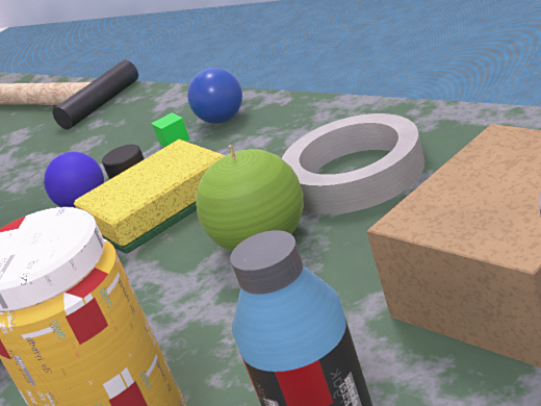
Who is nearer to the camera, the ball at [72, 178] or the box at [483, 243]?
Comparing the ball at [72, 178] and the box at [483, 243], the smaller distance from the camera belongs to the box.

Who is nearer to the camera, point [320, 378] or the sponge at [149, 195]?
Comparing point [320, 378] and the sponge at [149, 195], the smaller distance from the camera belongs to point [320, 378].

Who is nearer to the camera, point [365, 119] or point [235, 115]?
Comparing point [365, 119] and point [235, 115], the smaller distance from the camera belongs to point [365, 119].

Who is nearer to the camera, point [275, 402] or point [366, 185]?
Comparing point [275, 402] and point [366, 185], the smaller distance from the camera belongs to point [275, 402].

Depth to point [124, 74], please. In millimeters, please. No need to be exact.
The range from the camera to point [124, 74] is 993mm.

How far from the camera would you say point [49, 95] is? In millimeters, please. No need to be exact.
The scene depth at point [49, 95] is 1009mm.

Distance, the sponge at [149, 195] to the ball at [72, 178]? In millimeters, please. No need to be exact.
The ball at [72, 178] lies at a distance from the sponge at [149, 195] of about 88mm.

